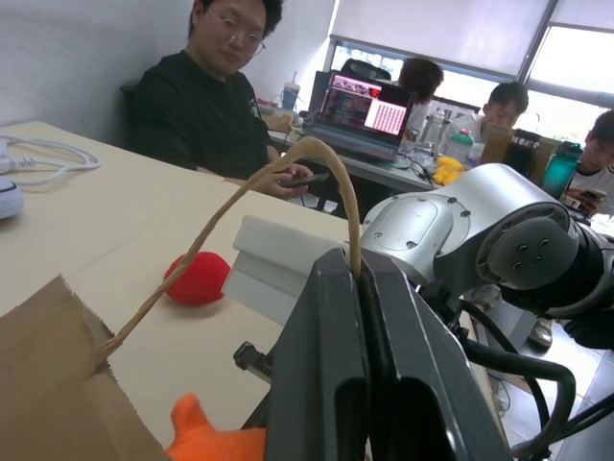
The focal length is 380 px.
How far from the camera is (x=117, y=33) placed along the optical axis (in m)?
0.853

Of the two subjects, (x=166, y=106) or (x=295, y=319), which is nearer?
(x=295, y=319)

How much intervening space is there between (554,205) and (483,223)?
42 mm

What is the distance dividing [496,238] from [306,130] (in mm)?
1142

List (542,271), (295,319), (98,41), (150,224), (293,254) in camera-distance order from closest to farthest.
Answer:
(295,319) → (293,254) → (542,271) → (150,224) → (98,41)

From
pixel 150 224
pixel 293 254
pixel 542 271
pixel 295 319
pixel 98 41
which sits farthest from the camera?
pixel 98 41

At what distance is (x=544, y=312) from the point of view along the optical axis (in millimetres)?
260

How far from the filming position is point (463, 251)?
202 mm

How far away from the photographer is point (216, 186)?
681 mm

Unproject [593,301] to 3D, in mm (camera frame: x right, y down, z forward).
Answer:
(185, 44, 241)

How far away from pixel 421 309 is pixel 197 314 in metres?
0.315

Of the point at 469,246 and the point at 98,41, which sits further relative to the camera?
the point at 98,41

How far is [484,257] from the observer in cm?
20.8

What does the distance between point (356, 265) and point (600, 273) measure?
23.6cm

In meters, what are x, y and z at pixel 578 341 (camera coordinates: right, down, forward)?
(0.196, 0.079, 0.269)

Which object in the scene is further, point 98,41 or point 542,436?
point 98,41

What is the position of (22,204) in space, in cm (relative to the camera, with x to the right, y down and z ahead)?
(-32.1, -3.2, 42.5)

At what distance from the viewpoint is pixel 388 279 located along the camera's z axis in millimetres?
74

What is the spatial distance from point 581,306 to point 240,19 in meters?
0.915

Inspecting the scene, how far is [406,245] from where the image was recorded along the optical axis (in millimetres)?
199

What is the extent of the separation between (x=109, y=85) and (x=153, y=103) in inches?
4.02

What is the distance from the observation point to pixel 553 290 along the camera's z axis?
0.239 meters

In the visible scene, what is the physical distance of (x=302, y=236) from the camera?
15.4cm
